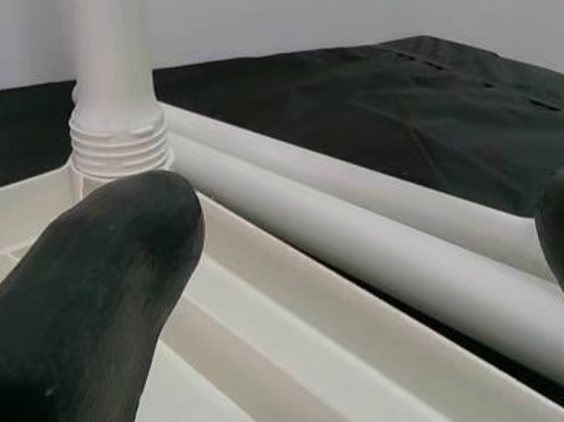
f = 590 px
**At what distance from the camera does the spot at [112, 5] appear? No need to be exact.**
10 in

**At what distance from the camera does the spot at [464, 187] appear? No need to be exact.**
14 in

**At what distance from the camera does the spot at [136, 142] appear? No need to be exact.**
11 in

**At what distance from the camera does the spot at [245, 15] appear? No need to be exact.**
21 in

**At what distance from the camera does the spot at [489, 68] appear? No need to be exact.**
24 in

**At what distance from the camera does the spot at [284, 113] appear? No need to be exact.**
18 in

